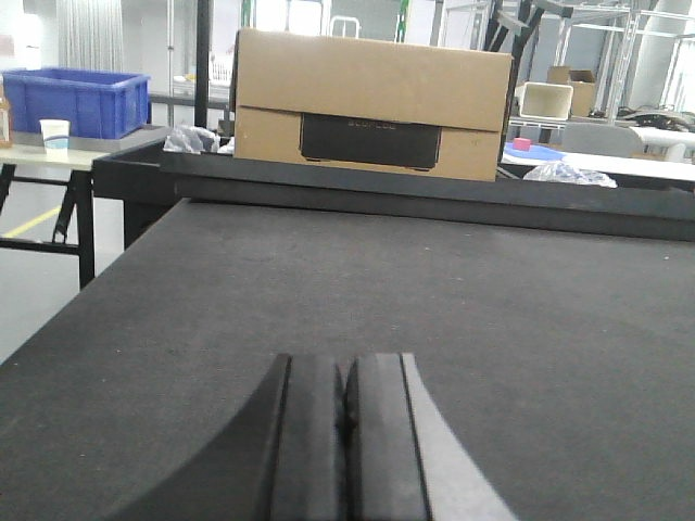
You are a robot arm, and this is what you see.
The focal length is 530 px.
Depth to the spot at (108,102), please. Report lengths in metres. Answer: roughly 1.351m
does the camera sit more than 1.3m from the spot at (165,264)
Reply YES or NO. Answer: NO
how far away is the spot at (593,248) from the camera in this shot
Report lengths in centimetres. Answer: roughly 85.5cm
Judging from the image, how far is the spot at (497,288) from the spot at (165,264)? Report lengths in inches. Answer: roughly 15.9in
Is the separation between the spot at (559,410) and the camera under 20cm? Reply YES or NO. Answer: NO
